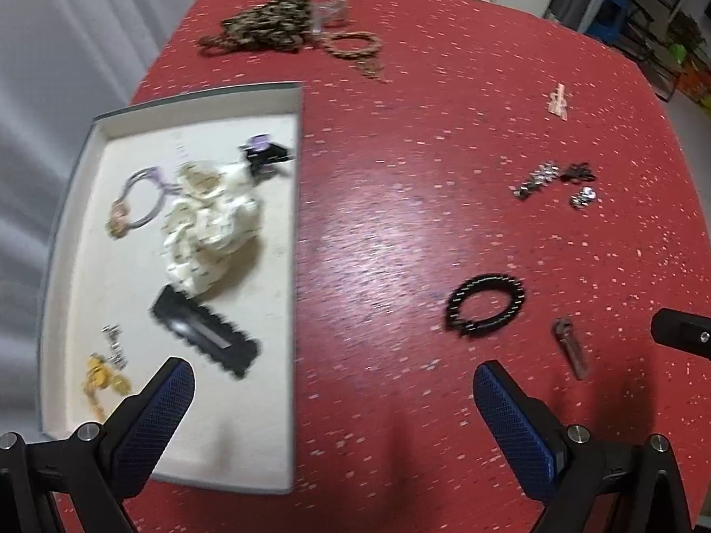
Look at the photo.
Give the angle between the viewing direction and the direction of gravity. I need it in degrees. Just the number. 17
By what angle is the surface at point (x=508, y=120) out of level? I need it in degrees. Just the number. 0
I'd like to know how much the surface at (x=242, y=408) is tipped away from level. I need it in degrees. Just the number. 1
